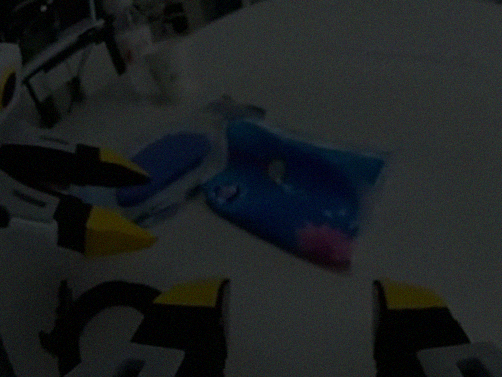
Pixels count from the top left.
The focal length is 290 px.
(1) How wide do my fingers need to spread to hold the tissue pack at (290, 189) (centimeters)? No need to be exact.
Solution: roughly 8cm
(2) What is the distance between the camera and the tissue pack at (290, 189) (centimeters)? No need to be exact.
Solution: roughly 21cm
